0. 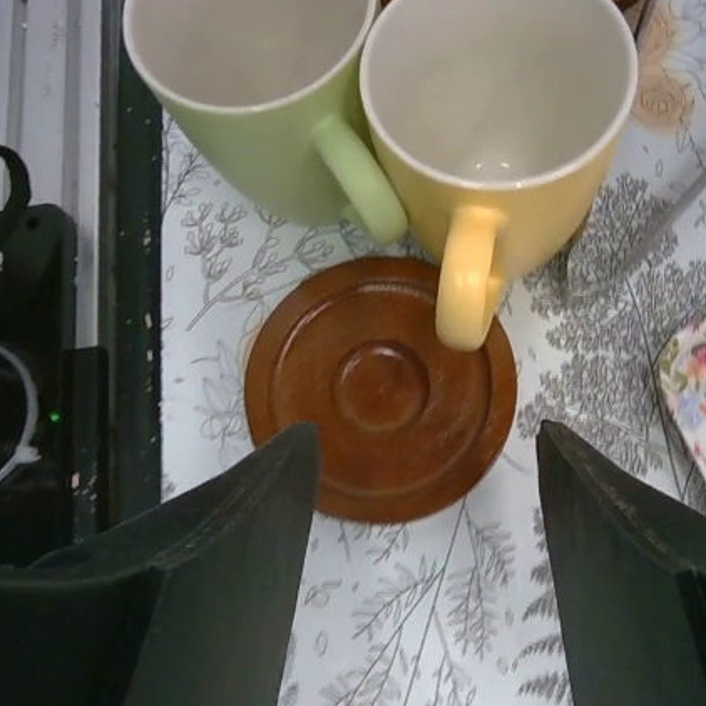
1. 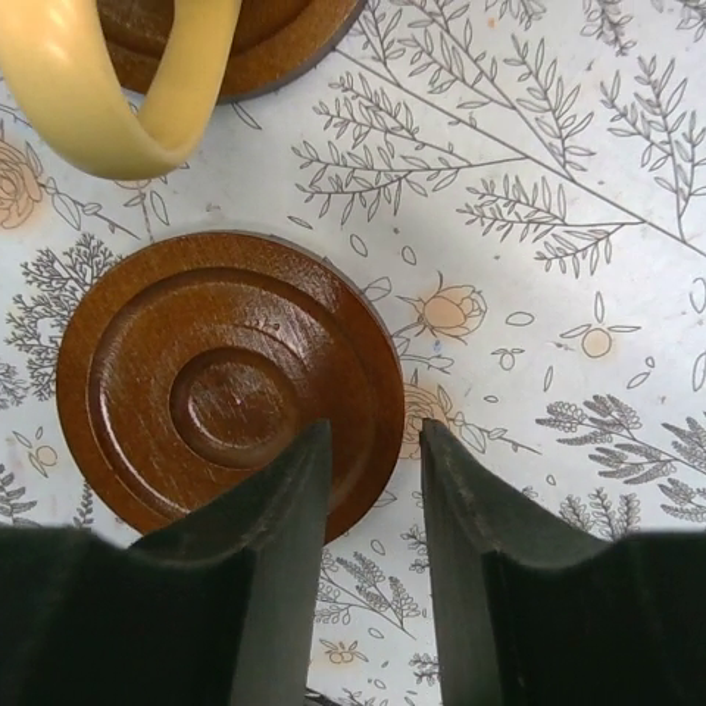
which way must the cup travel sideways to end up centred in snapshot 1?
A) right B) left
A)
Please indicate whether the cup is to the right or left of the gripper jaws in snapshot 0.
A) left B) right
B)
